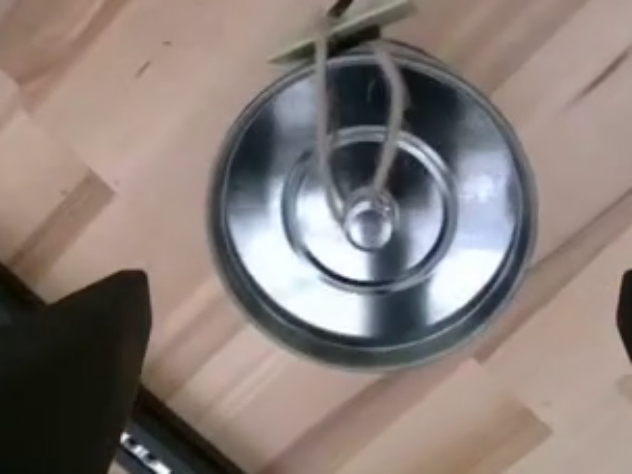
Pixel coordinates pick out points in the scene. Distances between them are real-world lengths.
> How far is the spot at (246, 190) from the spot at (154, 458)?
15.3cm
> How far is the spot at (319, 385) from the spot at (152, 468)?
7.1cm
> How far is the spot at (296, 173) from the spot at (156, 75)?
10.8cm
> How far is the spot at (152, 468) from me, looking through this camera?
26.7cm
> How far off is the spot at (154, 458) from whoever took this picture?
26.5cm
